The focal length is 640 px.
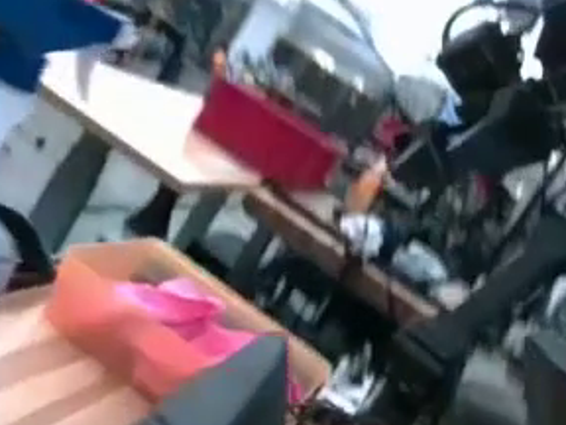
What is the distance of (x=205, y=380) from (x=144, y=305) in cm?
52.6

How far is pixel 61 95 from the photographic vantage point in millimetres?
1531

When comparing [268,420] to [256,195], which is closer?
[268,420]

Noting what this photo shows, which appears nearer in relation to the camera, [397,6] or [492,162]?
[492,162]

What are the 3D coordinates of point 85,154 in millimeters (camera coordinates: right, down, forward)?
(-522, -152, 1787)

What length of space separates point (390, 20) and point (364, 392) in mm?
4888

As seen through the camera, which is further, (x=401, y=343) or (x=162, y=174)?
(x=162, y=174)

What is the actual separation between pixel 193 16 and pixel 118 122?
3987mm

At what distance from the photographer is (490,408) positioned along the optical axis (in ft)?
6.689

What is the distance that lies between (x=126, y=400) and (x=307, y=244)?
121.2 centimetres

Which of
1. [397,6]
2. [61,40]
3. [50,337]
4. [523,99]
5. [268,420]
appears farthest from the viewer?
[397,6]

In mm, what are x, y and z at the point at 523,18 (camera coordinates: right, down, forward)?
(194, -156, 502)

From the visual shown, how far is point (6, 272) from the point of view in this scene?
1.339ft

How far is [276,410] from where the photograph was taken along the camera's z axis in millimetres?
89

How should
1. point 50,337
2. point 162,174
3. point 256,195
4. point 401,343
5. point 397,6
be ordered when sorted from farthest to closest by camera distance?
point 397,6 → point 256,195 → point 162,174 → point 401,343 → point 50,337

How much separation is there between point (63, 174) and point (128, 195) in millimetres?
1731

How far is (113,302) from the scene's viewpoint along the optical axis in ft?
1.914

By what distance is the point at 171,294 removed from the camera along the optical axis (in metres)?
0.626

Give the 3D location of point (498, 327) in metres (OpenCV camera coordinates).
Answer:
(0.246, 0.131, 0.698)

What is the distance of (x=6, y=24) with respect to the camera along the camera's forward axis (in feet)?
1.142

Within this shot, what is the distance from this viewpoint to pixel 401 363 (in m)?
0.695

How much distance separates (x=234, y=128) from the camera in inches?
85.90

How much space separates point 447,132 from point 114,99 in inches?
59.91
